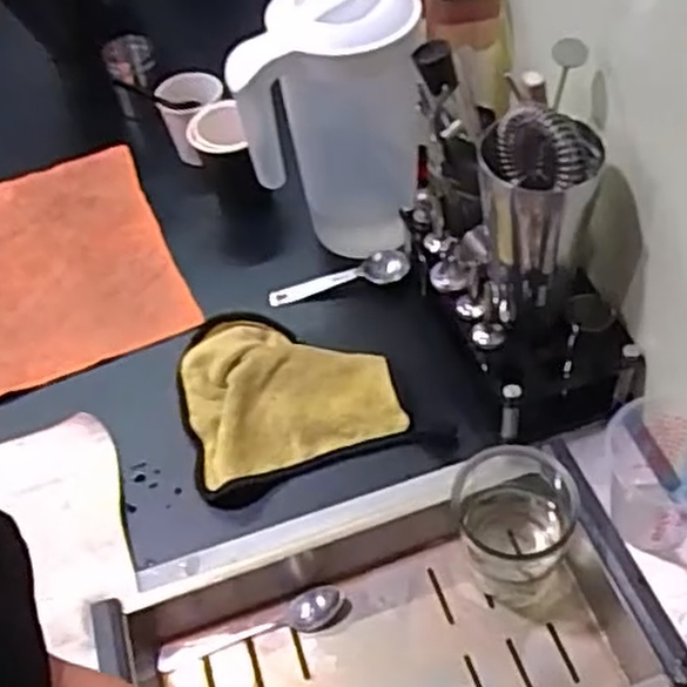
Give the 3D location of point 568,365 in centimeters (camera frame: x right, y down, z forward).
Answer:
(18.5, 1.8, 68.6)

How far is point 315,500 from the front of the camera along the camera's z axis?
677 millimetres

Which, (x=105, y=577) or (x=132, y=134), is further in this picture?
(x=132, y=134)

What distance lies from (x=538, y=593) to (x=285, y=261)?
1.308 feet

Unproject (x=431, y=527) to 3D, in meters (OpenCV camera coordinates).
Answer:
(0.071, 0.148, 0.676)

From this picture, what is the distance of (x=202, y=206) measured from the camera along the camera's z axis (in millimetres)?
906

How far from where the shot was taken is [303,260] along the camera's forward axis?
2.763 feet

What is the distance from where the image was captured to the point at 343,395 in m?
0.708

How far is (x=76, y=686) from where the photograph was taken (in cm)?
41.7

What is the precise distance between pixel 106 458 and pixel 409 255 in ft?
1.075

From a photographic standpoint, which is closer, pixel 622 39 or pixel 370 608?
pixel 622 39

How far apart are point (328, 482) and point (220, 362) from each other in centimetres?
14.5

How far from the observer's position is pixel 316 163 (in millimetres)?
773

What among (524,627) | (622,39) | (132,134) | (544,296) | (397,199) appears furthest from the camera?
(132,134)

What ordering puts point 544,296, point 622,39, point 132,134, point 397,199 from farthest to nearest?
point 132,134
point 397,199
point 544,296
point 622,39

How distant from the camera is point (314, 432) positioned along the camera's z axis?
27.33 inches

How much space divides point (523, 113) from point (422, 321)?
26.4 centimetres

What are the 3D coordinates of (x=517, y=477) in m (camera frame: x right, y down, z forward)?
(0.136, 0.104, 0.655)

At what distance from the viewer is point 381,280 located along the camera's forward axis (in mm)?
804

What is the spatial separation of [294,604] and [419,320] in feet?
0.934

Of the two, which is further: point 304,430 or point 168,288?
point 168,288

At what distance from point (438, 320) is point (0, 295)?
0.422 meters

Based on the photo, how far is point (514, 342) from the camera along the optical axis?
2.196 ft
